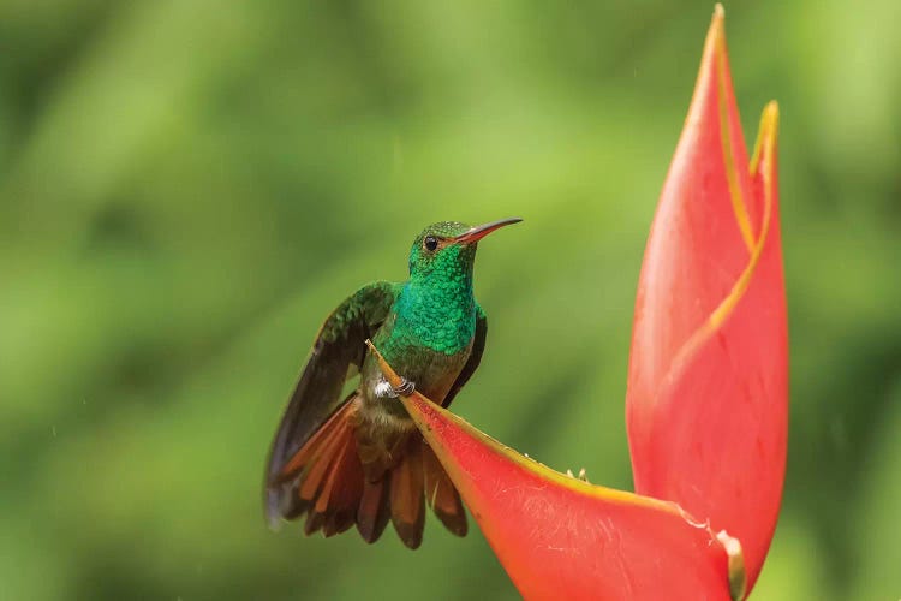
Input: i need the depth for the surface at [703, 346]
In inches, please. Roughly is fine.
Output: 16
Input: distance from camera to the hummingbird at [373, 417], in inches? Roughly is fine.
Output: 20
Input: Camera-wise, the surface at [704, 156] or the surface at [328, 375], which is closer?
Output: surface at [704, 156]
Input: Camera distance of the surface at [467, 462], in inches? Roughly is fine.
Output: 16
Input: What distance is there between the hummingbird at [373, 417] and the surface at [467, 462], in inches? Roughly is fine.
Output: 4
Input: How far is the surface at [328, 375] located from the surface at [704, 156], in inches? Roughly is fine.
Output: 5
